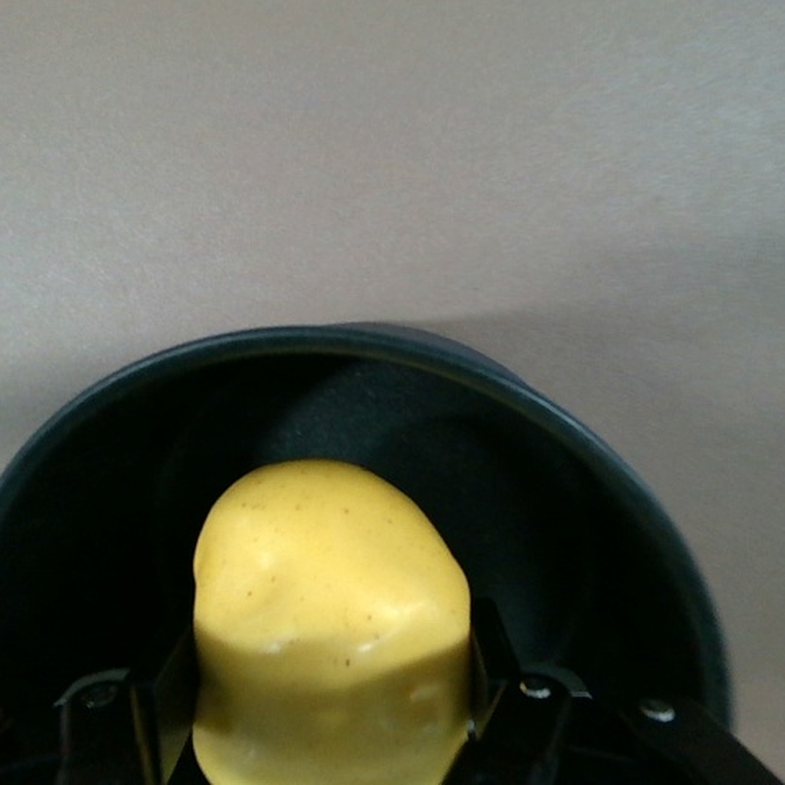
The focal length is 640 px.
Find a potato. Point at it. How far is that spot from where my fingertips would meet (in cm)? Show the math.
Where the fingertips would meet: at (335, 625), depth: about 16.4 cm
Potato: at (332, 614), depth: about 13.8 cm
Forward = object depth - fingertip depth = 13.8 - 16.4 = -2.6 cm
Right of the fingertips: about 0.1 cm
Down from the fingertips: about -1.2 cm
Straight-line distance = sqrt(forward^2 + right^2 + down^2) = sqrt((-2.6)^2 + 0.1^2 + (-1.2)^2) = 2.9 cm
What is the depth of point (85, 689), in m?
0.113
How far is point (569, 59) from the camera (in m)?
0.181
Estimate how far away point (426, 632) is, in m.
0.138
